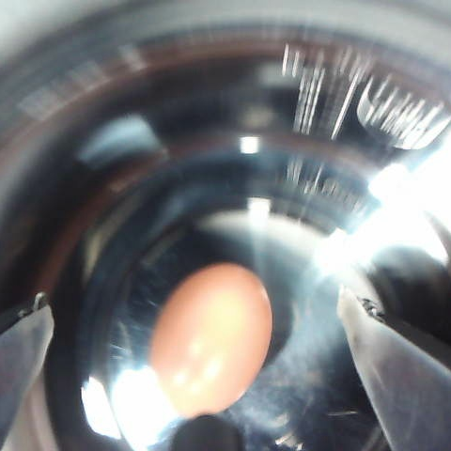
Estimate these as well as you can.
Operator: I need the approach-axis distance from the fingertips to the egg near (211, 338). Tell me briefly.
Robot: The approach depth from the fingertips to the egg near (211, 338) is about 0.01 m.
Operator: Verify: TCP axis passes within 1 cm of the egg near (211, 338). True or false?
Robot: False
